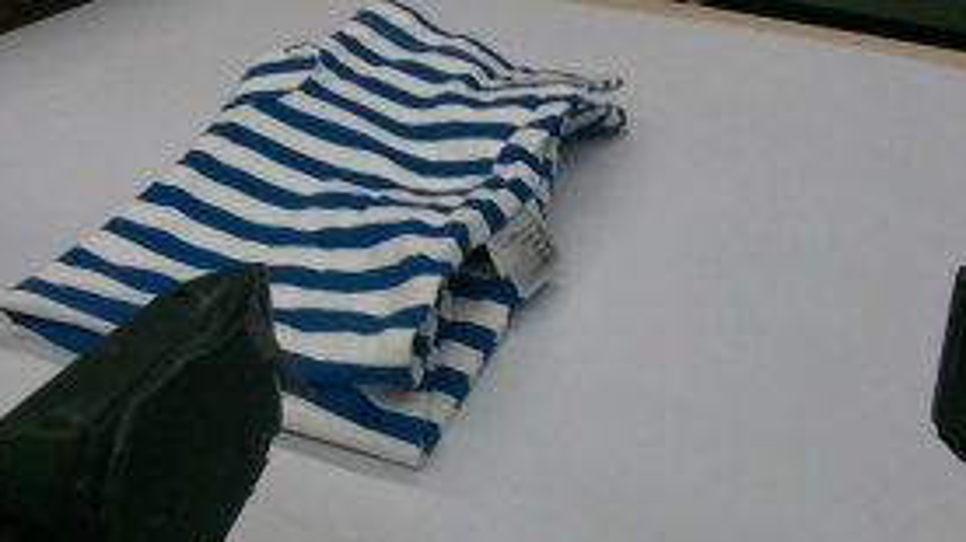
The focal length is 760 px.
1. Is a gripper opening of 1 cm wide enough to fit around the small white care label? True or false?
False
2. From the small white care label at (519, 246), in which camera directions and by how much does the striped garment at (376, 155) lie? Left/right, up/down, forward/back please. In cm, please.
left 5.6, then up 3.5, then forward 4.2
